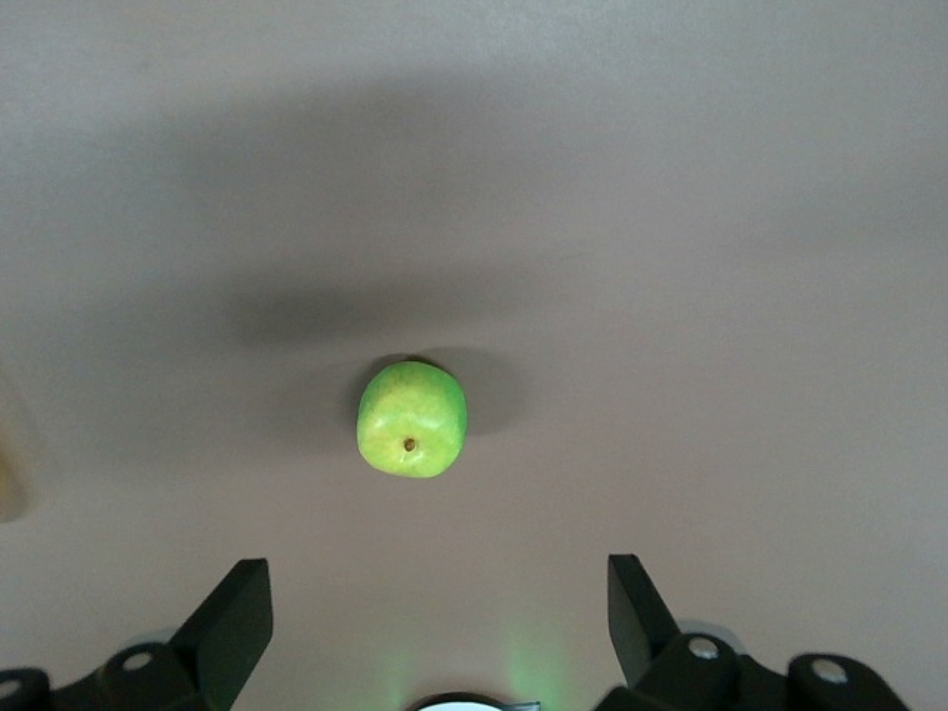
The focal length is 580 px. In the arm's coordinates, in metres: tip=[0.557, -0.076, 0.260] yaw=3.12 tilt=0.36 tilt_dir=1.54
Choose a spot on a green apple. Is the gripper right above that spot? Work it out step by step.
Green apple: pixel (412, 408)
Spot straight below the gripper: (457, 268)
Offset right in the image ≈ -0.031 m
Offset up in the image ≈ -0.076 m
Image right, in the arm's axes = (cos(yaw), sin(yaw)) = (cos(3.12), sin(3.12)) = (-1.000, 0.022)
Image up, in the arm's axes = (-sin(yaw), cos(yaw)) = (-0.022, -1.000)
Move = offset right · image right + offset up · image up = -0.031 · (-1.000, 0.022) + (-0.076) · (-0.022, -1.000) = (0.033, 0.075) m
Goal = tip + move = (0.557, -0.076) + (0.033, 0.075) = (0.590, -0.001) m
Length of the move = √(0.033² + 0.075²) = 0.082 m
Lined up (within 0.02 m)? 0.082 ≥ 0.02, so no
